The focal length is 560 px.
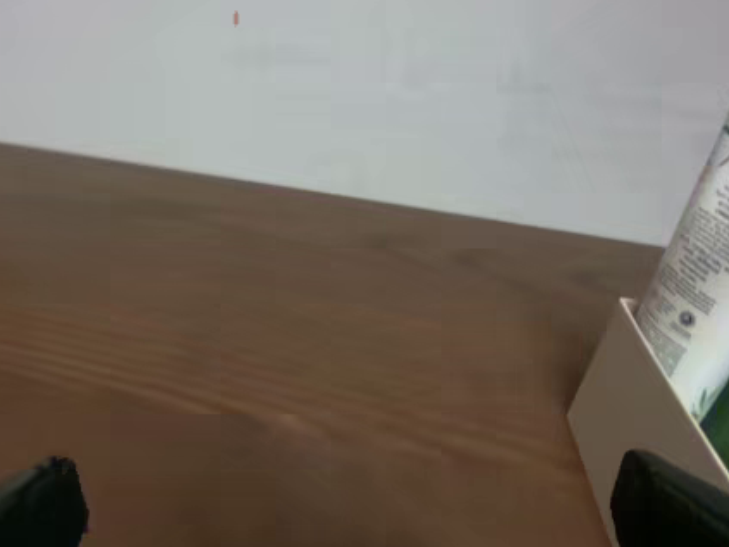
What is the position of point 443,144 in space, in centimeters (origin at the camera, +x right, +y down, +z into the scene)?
(8.1, -13.3, 58.4)

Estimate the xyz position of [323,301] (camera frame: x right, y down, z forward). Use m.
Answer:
(-0.033, 0.022, 0.443)

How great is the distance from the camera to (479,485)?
308 millimetres

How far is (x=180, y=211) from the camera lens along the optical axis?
1.771 ft

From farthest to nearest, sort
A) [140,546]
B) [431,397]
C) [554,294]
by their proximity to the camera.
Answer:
[554,294] > [431,397] > [140,546]

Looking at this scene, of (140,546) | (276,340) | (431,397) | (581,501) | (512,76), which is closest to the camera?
(140,546)

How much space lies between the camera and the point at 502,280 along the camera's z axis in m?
0.508

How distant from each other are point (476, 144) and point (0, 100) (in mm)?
530

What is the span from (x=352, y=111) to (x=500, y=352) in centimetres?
29.9

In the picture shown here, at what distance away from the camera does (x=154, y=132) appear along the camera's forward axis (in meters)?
0.611

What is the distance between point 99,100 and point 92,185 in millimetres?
105

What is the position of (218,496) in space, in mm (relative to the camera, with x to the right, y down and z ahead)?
(-75, 113, 278)

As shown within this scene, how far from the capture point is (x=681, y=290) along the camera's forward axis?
0.273 metres

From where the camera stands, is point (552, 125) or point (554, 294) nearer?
point (554, 294)

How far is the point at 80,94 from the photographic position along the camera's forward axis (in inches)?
23.53

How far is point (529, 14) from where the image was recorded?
1.697ft

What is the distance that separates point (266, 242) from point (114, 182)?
0.649 feet

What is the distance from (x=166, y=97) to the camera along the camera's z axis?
59.0 cm

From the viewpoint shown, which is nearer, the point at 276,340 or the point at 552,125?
the point at 276,340

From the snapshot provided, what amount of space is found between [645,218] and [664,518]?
0.584m

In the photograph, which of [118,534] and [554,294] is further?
[554,294]

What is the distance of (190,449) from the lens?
30.0 cm

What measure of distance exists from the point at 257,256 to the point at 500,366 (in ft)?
0.735
